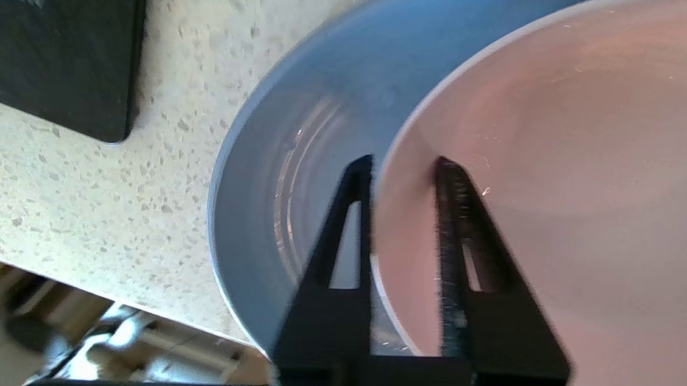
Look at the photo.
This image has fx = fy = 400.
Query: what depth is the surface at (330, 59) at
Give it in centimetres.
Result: 13.2
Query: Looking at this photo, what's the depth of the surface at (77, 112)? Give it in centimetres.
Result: 15.7
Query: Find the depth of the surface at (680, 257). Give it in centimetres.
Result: 14.4
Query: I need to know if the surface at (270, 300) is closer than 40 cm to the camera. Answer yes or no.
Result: Yes.
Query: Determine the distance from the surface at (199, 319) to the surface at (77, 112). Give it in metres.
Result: 0.117
